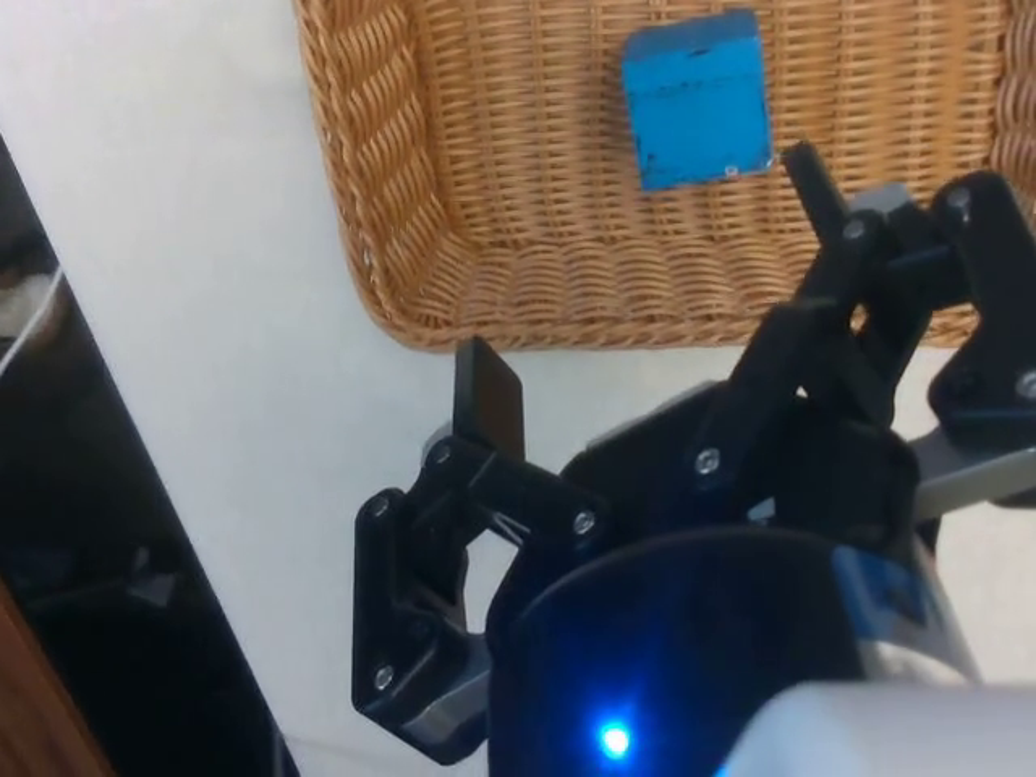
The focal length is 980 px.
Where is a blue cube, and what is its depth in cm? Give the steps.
Position in the image: (692, 73)
Edges: (630, 112), (764, 88)
Size in pixels = sqrt((764 - 630)**2 + (112 - 88)**2) = 136 px
Physical size ~ 4.9 cm
Distance from the camera = focal length * physical size / size in pixels = 980 * 4.9 / 136 = 35.3 cm
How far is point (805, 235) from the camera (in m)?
0.441
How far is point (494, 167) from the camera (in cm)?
44.9
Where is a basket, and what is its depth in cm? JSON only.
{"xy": [502, 222], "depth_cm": 46.3}
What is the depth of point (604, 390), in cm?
51.2
